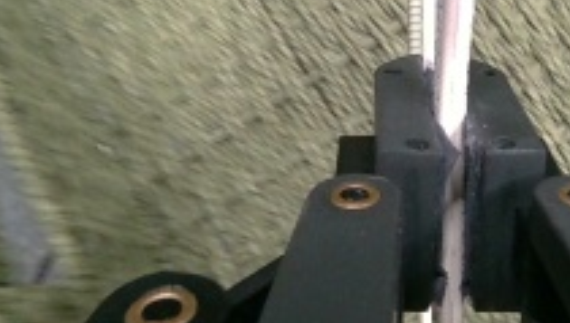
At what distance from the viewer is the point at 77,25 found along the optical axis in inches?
9.73

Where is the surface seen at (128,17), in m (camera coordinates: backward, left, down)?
(-0.244, 0.060, -0.057)

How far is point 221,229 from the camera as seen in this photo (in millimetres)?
225

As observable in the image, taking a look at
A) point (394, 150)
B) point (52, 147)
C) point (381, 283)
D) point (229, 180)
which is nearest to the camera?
point (381, 283)

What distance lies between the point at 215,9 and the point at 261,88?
0.125ft

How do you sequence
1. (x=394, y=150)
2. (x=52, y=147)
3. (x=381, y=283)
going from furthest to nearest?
(x=52, y=147), (x=394, y=150), (x=381, y=283)

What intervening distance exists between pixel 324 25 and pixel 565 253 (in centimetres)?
17.9

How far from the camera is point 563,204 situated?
0.070m

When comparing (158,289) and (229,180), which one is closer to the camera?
(158,289)

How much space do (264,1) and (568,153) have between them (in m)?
0.132

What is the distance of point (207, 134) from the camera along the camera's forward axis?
23.2cm

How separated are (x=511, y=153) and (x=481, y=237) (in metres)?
0.013

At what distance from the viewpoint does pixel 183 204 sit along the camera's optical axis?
0.753 feet

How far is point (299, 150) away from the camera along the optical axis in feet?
0.736

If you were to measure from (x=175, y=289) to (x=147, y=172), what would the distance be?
169 millimetres

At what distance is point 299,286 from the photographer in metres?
0.063

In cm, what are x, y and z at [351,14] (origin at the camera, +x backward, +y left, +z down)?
(-22.9, -2.6, -5.8)

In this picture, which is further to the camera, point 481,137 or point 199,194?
point 199,194

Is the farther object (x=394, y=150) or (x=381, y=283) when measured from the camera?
(x=394, y=150)

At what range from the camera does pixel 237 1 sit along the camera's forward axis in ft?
0.779

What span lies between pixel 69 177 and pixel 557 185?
0.167 meters

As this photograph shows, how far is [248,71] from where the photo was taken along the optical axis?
23.2 cm

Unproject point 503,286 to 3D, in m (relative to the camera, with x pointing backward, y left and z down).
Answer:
(-0.086, -0.033, 0.019)
